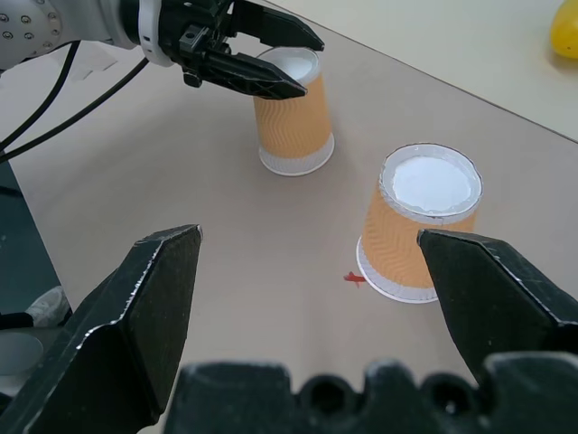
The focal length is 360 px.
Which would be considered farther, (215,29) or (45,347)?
(45,347)

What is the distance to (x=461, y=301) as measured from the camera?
0.269ft

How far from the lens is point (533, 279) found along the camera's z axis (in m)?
0.07

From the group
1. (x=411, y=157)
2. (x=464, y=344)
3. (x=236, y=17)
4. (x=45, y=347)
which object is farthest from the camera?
(x=45, y=347)

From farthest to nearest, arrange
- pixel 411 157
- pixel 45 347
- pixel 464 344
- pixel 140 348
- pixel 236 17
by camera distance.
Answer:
pixel 45 347, pixel 236 17, pixel 411 157, pixel 464 344, pixel 140 348

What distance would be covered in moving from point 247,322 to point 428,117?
264 millimetres

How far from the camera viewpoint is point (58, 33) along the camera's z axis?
0.792ft

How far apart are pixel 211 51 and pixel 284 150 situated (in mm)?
99

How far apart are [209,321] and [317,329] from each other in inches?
3.02

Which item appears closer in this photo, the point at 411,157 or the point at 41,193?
the point at 411,157

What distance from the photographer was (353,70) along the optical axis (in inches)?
16.68

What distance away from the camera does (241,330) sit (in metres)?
0.25

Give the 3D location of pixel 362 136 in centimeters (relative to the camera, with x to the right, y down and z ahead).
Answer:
(7.6, -8.0, 35.1)

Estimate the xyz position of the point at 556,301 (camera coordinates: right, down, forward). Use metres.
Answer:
(0.047, 0.014, 0.061)

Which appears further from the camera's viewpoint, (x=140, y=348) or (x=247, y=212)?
(x=247, y=212)

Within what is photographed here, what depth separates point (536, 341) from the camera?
0.06 metres

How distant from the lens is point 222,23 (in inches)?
9.94

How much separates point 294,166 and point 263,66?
103 mm

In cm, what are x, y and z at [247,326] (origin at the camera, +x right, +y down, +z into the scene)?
(-2.6, 7.6, 24.7)

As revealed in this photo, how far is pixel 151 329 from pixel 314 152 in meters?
0.27

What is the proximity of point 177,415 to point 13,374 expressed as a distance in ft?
1.40

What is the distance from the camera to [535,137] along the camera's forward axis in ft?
1.06

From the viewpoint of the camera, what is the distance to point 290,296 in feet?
0.84
